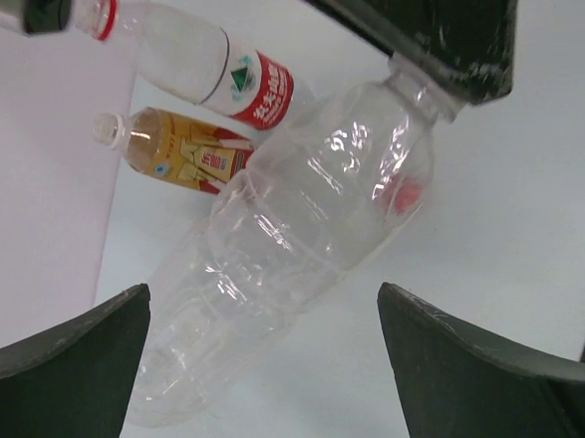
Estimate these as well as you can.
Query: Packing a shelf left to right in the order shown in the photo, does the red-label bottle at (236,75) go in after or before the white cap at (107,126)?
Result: after
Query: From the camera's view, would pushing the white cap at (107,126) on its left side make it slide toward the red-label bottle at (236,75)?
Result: yes
